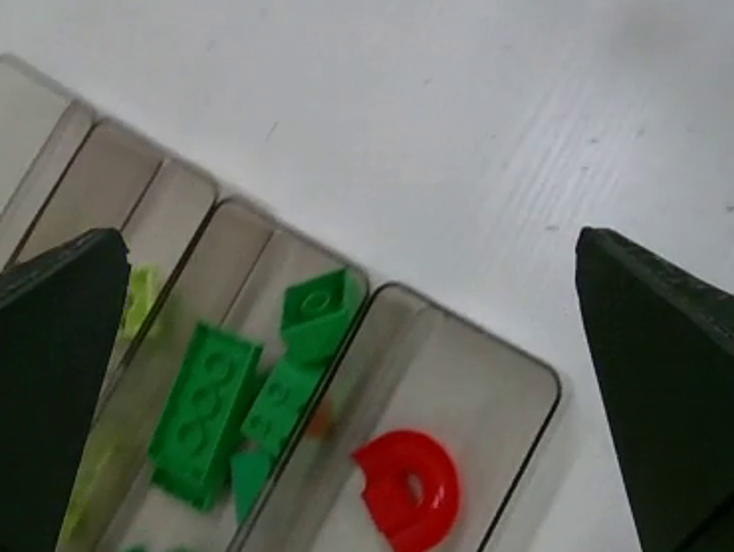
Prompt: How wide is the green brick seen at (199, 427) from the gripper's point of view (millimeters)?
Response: 35

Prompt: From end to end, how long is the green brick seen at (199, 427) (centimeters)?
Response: 7.4

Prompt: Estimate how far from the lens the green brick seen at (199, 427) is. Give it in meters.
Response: 0.338

